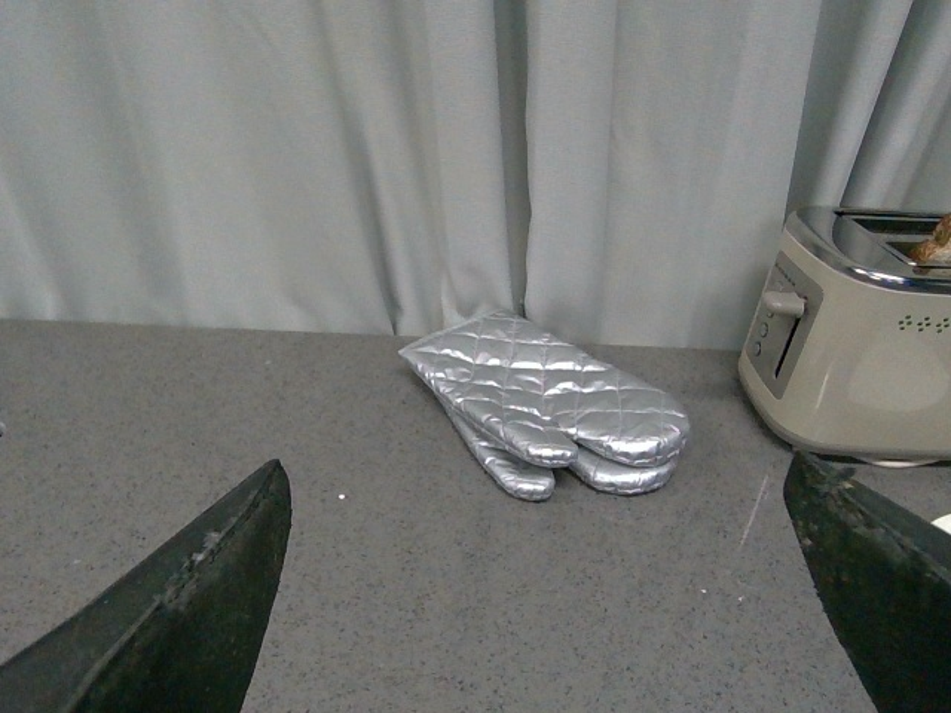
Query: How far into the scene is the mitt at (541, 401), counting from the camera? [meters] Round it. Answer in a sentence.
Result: Looking through the camera, the mitt at (541, 401) is about 0.56 m away.
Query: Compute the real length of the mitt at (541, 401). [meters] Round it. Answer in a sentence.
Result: End to end, the mitt at (541, 401) spans about 0.29 m.
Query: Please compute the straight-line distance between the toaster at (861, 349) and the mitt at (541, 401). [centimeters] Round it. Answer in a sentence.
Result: Between the toaster at (861, 349) and the mitt at (541, 401), the distance is 27 cm.
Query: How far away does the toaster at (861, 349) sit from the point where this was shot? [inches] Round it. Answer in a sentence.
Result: The toaster at (861, 349) appears at a camera distance of 19 in.
